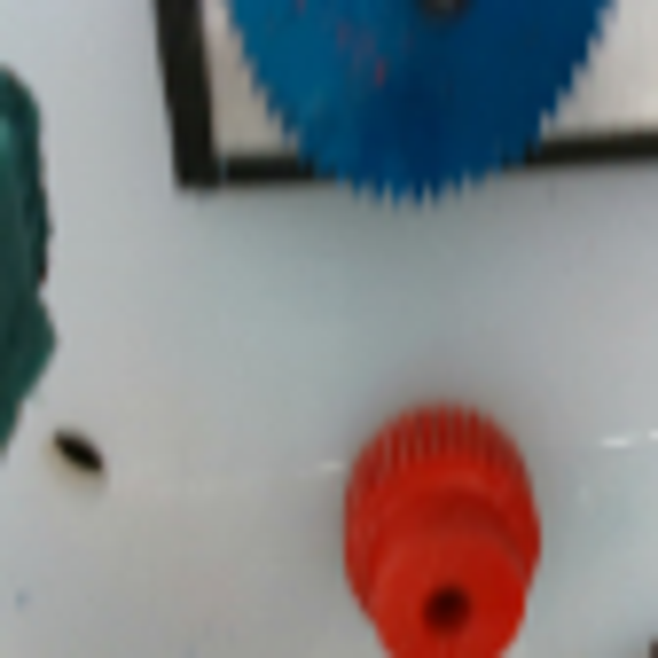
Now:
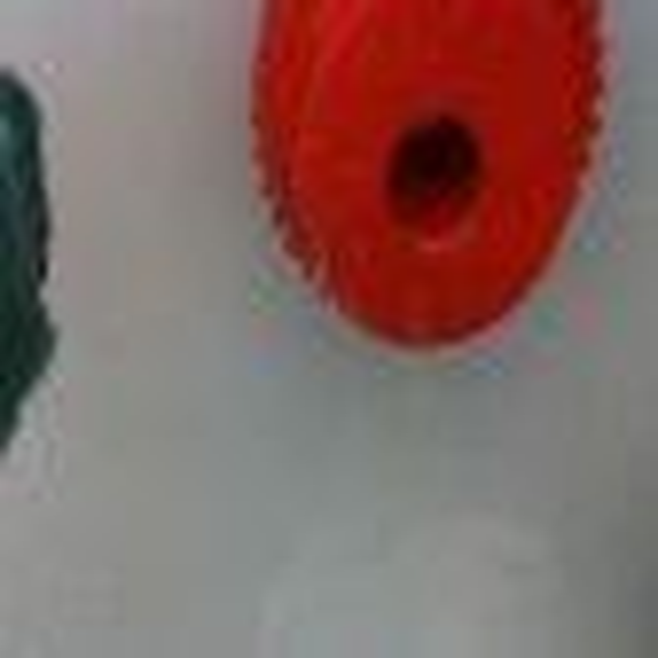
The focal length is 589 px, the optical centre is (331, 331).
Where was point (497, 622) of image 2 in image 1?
[551, 589]
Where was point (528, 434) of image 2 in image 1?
[580, 415]
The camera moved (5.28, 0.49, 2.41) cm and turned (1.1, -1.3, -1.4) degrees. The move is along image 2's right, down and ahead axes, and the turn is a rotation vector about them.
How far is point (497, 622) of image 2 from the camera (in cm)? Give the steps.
In image 1: (551, 589)
Lens distortion: too large to triangulate
Depth by eye ~ 35.1 cm
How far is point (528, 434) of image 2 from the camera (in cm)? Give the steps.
In image 1: (580, 415)
Lens distortion: too large to triangulate
Depth by eye ~ 33.1 cm
